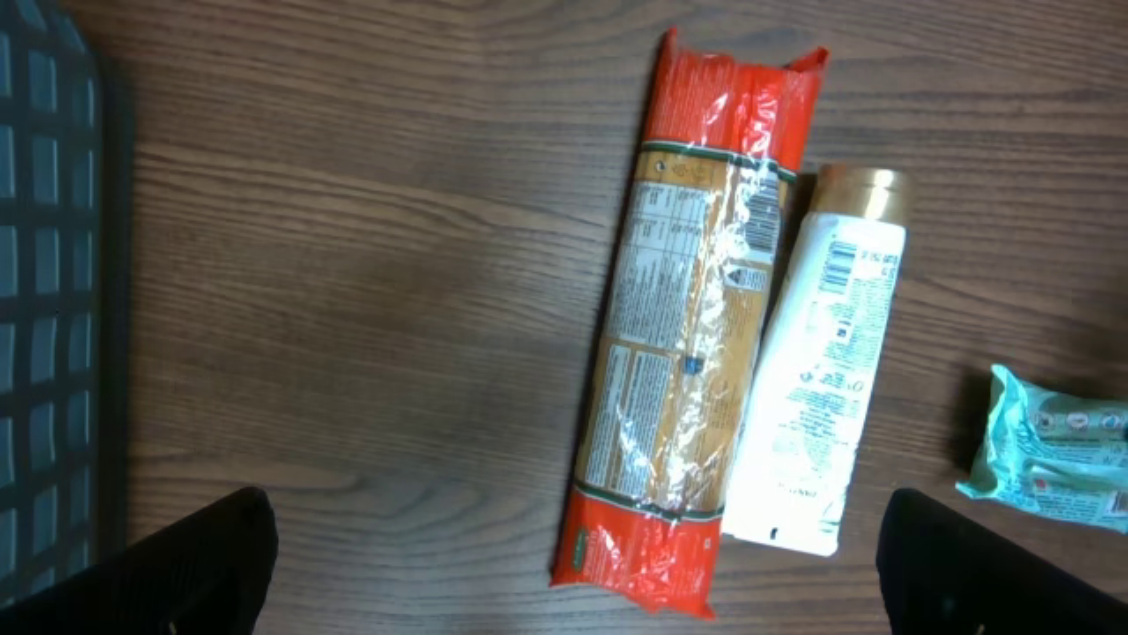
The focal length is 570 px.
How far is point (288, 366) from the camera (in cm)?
31.5
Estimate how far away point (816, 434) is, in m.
0.30
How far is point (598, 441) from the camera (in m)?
0.30
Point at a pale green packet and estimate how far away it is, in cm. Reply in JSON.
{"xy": [1051, 459], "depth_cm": 31.9}
